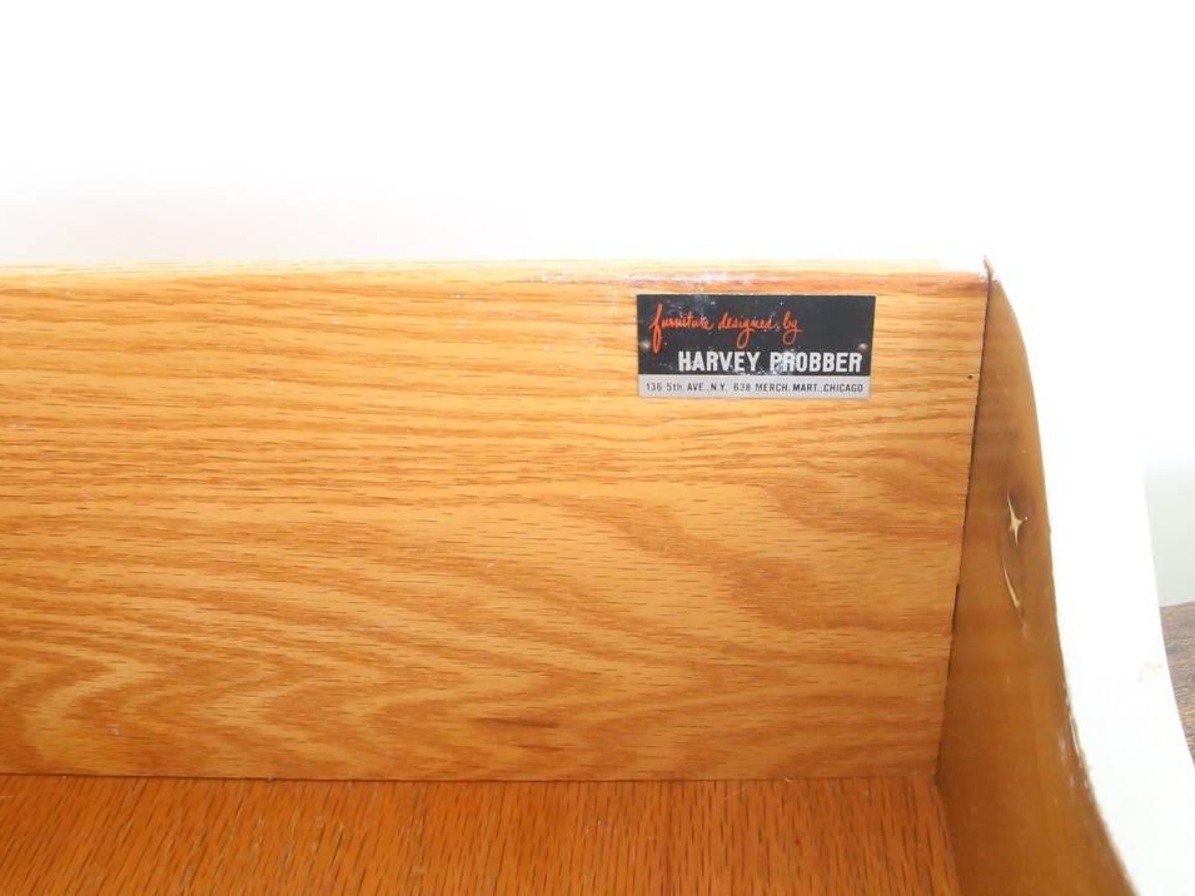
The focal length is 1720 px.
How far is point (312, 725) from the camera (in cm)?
51.8
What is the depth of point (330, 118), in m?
0.582
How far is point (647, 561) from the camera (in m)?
0.479
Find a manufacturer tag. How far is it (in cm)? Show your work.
Pixel: (753, 346)
Endpoints: (637, 346), (870, 346)
Size in pixels = 870 − 637 = 233 px
Real size ≈ 6.0 cm
Depth = focal length × real size ÷ size in pixels = 1720 × 6.0 ÷ 233 = 44.3 cm
